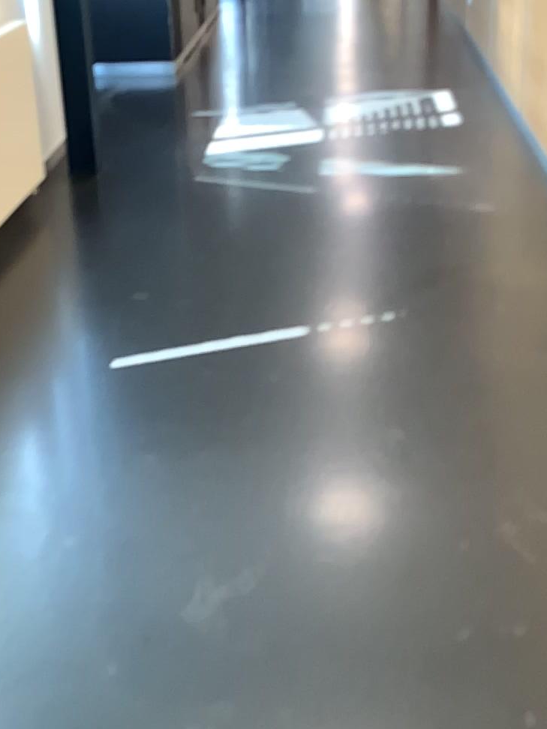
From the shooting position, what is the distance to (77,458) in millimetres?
3266

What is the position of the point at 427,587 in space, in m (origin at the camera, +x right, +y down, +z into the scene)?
(0.34, 0.50, 2.67)

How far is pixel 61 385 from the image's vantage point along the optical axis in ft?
12.2

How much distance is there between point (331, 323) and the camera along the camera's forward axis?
4095mm

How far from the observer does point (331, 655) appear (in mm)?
2460

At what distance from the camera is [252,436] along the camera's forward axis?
3.37 meters

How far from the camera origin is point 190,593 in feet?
8.76

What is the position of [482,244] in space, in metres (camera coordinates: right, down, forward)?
(0.84, -0.48, 4.78)

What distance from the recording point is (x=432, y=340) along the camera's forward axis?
12.9 feet

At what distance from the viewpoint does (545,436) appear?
3312 millimetres

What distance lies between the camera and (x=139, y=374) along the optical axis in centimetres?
377
